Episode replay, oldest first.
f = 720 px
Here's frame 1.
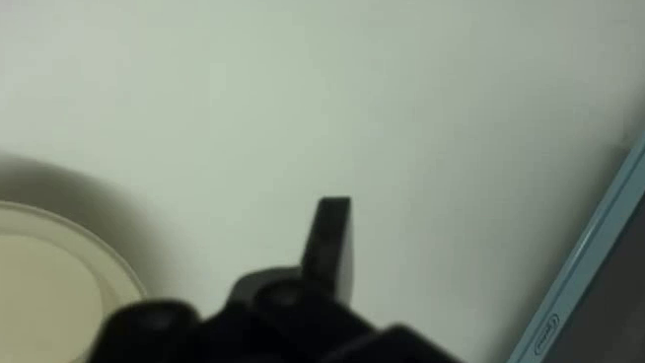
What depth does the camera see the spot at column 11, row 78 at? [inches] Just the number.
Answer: 14.8
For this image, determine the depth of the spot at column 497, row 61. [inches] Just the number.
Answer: 15.0
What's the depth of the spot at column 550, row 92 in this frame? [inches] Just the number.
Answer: 15.3
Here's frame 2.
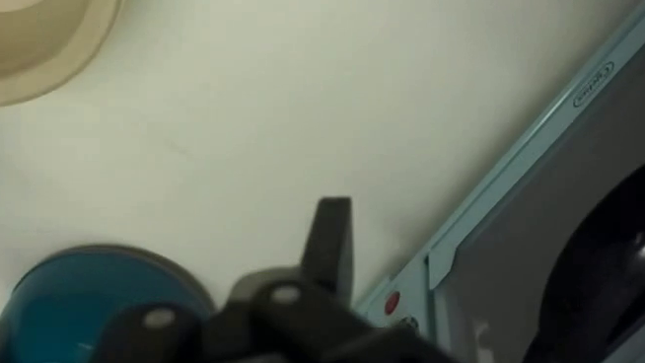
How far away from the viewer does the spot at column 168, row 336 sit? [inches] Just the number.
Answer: 4.3
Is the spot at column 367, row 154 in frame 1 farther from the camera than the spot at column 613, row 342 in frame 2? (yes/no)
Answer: yes
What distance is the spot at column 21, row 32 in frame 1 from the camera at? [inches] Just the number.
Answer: 14.4
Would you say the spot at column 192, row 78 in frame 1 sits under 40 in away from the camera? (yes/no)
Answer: yes
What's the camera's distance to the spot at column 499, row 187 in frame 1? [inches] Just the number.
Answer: 16.2
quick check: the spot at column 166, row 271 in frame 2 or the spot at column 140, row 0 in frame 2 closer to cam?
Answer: spot at column 140, row 0 in frame 2
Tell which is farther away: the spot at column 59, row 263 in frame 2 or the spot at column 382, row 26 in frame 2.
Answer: spot at column 59, row 263 in frame 2
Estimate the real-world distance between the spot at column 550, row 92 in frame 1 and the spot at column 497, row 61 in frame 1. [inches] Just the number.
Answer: 1.4
